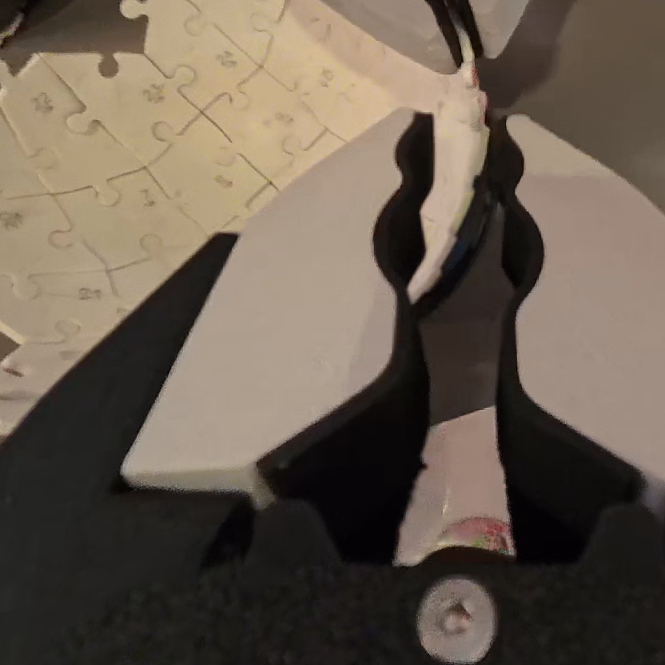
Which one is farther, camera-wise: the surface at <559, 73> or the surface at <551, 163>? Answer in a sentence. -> Between the surface at <559, 73> and the surface at <551, 163>, the one lying at greater depth is the surface at <559, 73>.
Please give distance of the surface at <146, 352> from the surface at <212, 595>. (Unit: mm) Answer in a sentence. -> In the real scene, the surface at <146, 352> and the surface at <212, 595> are separated by 33 millimetres, point to point.
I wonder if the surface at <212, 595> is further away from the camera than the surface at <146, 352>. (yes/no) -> no
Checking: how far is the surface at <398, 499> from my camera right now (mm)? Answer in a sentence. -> The scene depth at the surface at <398, 499> is 182 millimetres.
